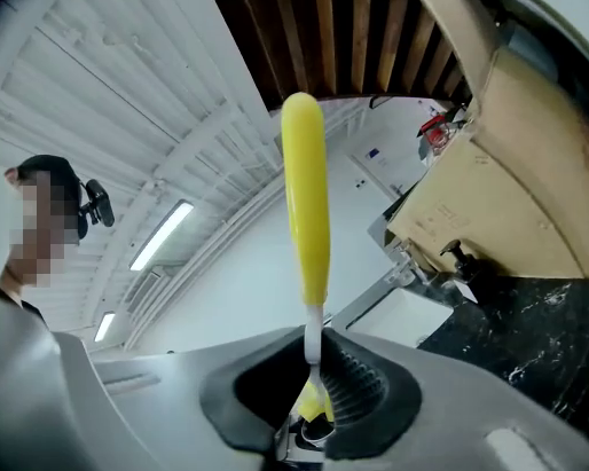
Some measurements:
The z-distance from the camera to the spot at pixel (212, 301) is 2.86 m.
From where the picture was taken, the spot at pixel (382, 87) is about 1.38 m away.
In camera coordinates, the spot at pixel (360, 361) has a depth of 0.06 m.
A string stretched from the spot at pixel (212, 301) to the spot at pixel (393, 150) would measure 4.14 m.
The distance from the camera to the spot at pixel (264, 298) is 2.67 m.
